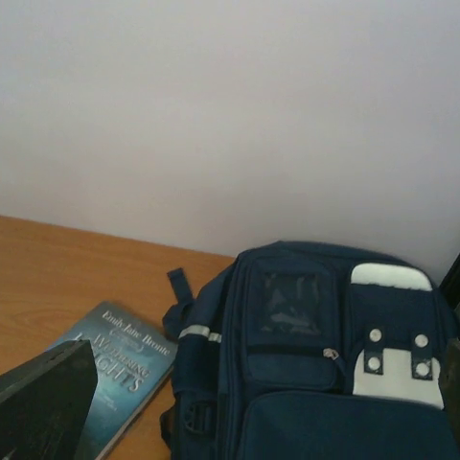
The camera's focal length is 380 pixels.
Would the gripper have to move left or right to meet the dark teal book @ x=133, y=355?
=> I'm going with left.
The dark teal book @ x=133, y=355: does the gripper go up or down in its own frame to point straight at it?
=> It's down.
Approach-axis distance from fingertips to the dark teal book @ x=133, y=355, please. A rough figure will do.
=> 29 centimetres forward.
